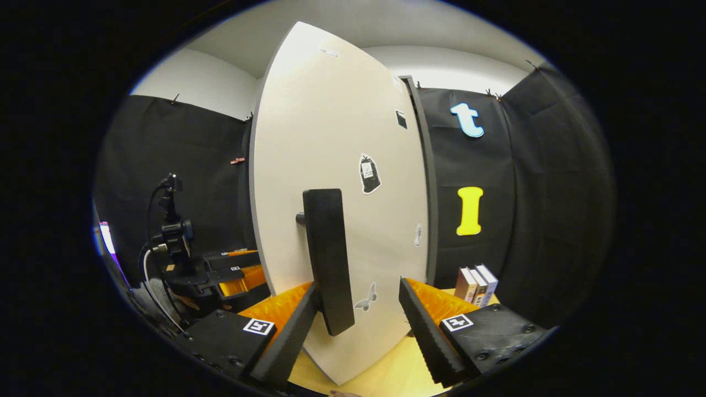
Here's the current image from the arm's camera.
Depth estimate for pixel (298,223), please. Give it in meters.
0.130

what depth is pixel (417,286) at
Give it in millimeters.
119

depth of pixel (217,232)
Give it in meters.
0.819

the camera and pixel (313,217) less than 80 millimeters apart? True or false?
False.

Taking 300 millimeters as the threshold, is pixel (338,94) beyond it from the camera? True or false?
False.

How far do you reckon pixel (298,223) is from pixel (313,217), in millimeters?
24

